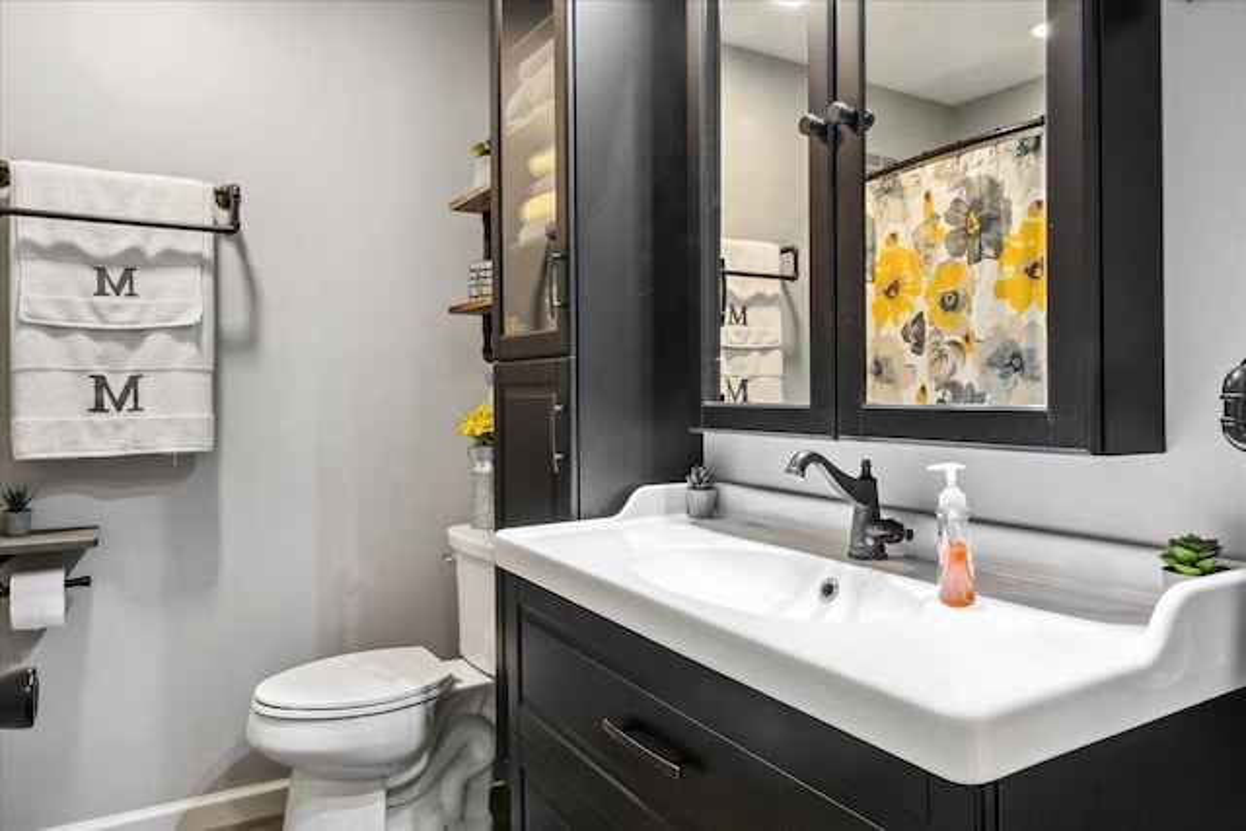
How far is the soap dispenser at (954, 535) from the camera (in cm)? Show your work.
Opposite edges: (946, 462), (958, 607)
True span ≈ 17.6 cm
Apparent span = √((958 - 946)² + (607 - 462)²) = 145 px
Focal length ≈ 820 px
Depth = focal length × true span / apparent span = 820 × 17.6 / 145 = 99.5 cm
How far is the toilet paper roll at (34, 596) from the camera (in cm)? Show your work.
Opposite edges: (37, 570), (37, 630)
True span ≈ 13.8 cm
Apparent span = 630 - 570 = 60 px
Depth = focal length × true span / apparent span = 820 × 13.8 / 60 = 188.6 cm
